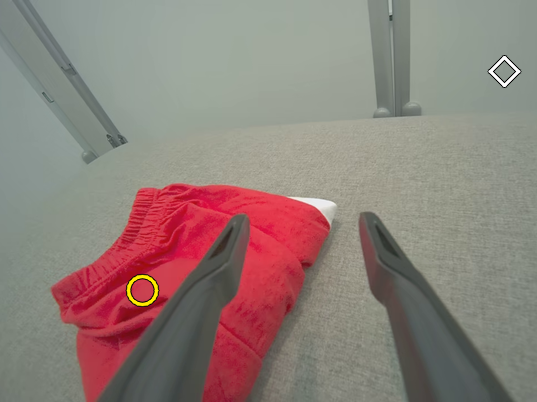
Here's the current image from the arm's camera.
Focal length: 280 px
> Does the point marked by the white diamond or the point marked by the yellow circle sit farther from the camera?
the point marked by the white diamond
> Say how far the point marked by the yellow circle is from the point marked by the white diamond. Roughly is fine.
670mm
